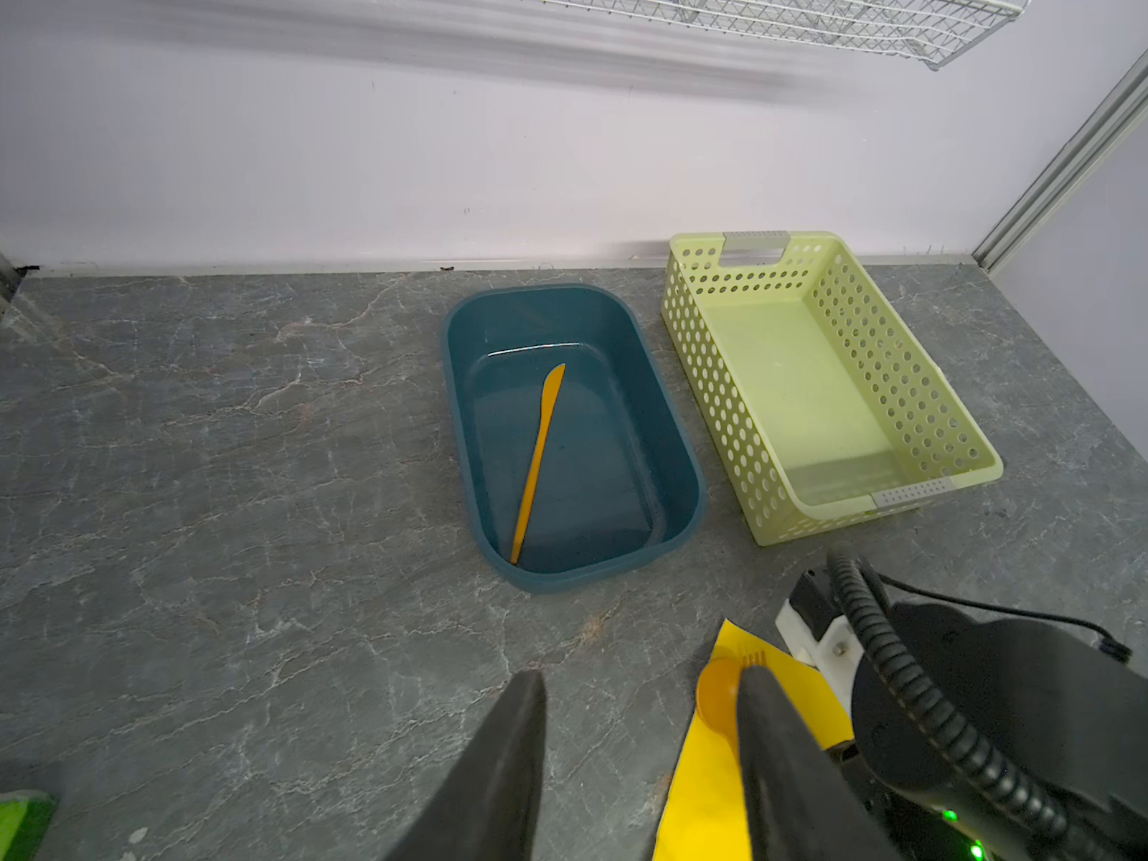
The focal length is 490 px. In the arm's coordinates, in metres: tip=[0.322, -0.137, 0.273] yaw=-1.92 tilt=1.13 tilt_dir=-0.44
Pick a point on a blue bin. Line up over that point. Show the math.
Blue bin: pixel (621, 486)
Going straight down, the gripper lands at: (543, 785)
Error right in the picture: about 0.044 m
Error up in the picture: about 0.193 m
Picture right, in the arm's axes = (cos(yaw), sin(yaw)) = (cos(-1.92), sin(-1.92)) = (-0.342, -0.940)
Picture up, in the arm's axes = (-sin(yaw), cos(yaw)) = (0.940, -0.342)
Move = error right * picture right + error up * picture up = 0.044 * (-0.342, -0.940) + 0.193 * (0.940, -0.342) = (0.166, -0.107) m
Goal = tip + move = (0.322, -0.137) + (0.166, -0.107) = (0.488, -0.244) m
Length of the move = sqrt(0.166^2 + (-0.107)^2) = 0.197 m
Already lined up (within 0.02 m)? 0.197 >= 0.02, so no
